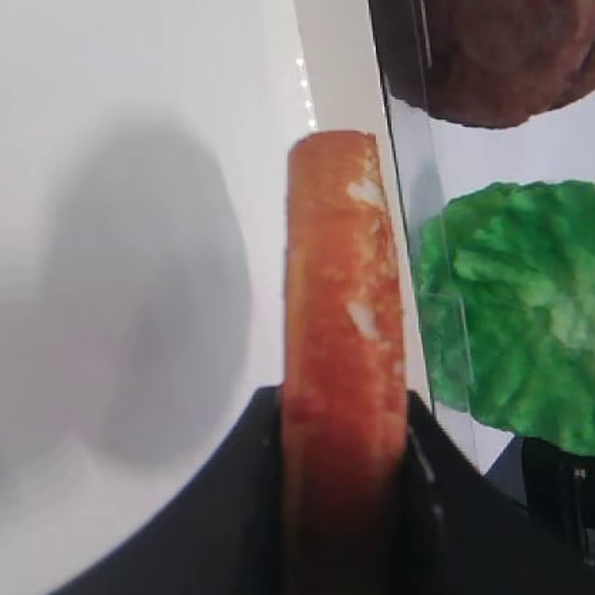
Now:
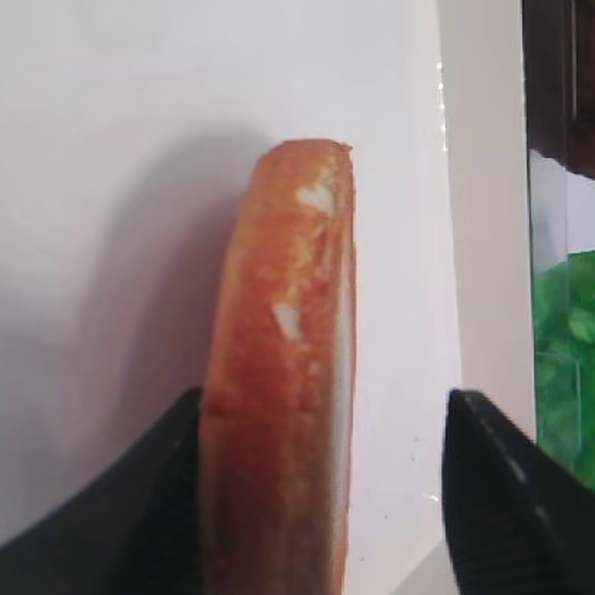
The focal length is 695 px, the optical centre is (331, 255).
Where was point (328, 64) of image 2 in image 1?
[169, 22]
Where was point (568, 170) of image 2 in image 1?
[431, 116]
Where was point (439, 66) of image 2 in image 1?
[294, 23]
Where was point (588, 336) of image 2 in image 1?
[473, 275]
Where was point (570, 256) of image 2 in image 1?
[452, 201]
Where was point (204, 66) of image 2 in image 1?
[30, 25]
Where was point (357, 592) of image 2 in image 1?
hidden
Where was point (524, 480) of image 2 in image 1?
on the gripper
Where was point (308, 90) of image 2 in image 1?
[149, 47]
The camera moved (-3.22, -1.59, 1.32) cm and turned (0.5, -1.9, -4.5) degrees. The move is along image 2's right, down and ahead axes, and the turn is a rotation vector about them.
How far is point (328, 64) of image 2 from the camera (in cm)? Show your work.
In image 1: (169, 22)
Lens distortion: small
Without the rotation = (169, 22) rotated by (-0.5, 1.9, 4.5) degrees = (212, 19)
Disparity in x = 212 − 328 = -116 px
Pixels from centre = 212 − 331 = -119 px
Depth = (focal length × move right − pixels from centre × move ahead) / disparity = (695 × (-3.22) − (-119) × 1.32) / (-116) = (-2237.9 − (-157.08)) / (-116) = -2080.82 / (-116) = 17.9 cm
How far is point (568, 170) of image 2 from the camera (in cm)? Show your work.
In image 1: (431, 116)
Lens distortion: small
Without the rotation = (431, 116) rotated by (-0.5, 1.9, 4.5) degrees = (465, 131)
Disparity in x = 465 − 568 = -103 px
Pixels from centre = 465 − 331 = 134 px
Depth = (focal length × move right − pixels from centre × move ahead) / disparity = (695 × (-3.22) − 134 × 1.32) / (-103) = (-2237.9 − 176.88) / (-103) = -2414.78 / (-103) = 23.4 cm
